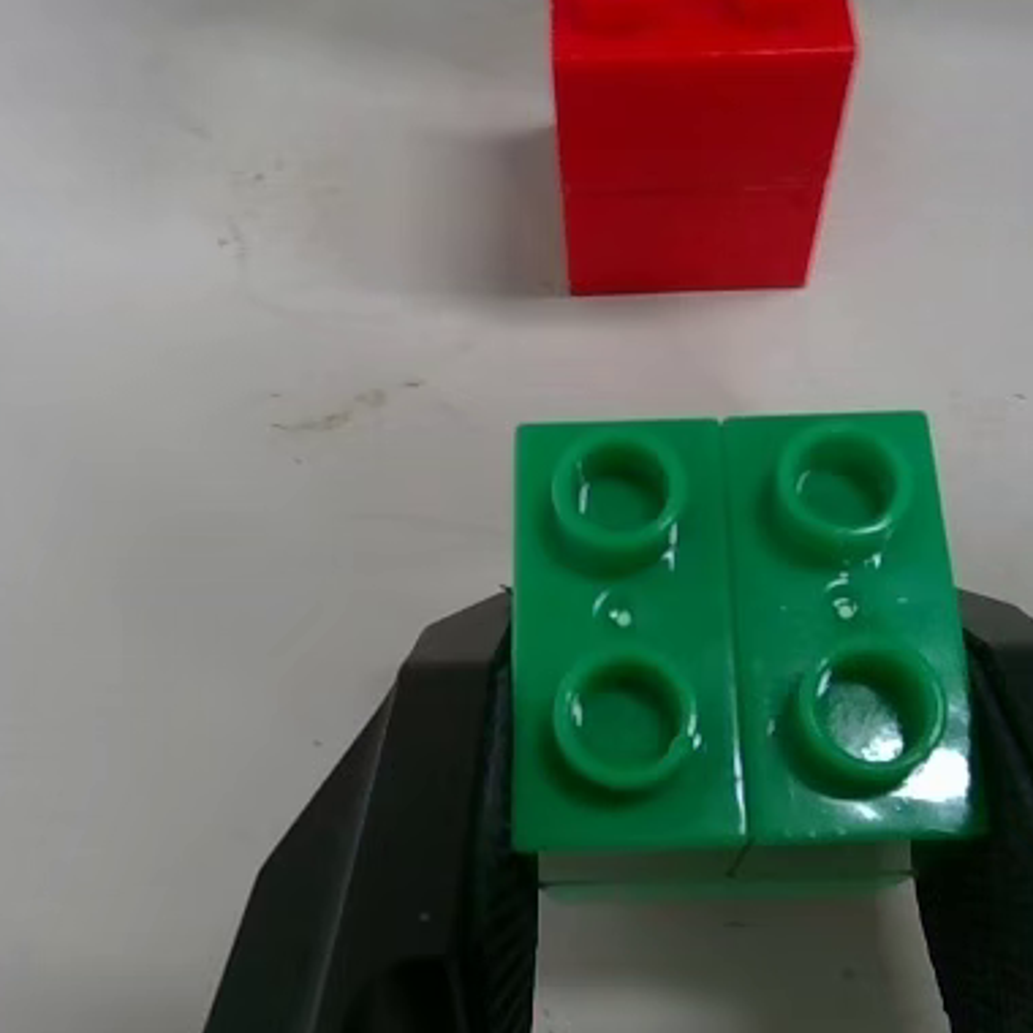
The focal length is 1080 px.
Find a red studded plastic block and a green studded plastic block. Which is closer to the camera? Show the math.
Red studded plastic block: pixel (702, 96), depth ≈ 10.7 cm
Green studded plastic block: pixel (716, 640), depth ≈ 7.7 cm
Comparison: 7.7 < 10.7
Answer: green studded plastic block
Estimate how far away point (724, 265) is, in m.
0.128
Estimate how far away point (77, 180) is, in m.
0.142
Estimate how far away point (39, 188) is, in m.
0.142
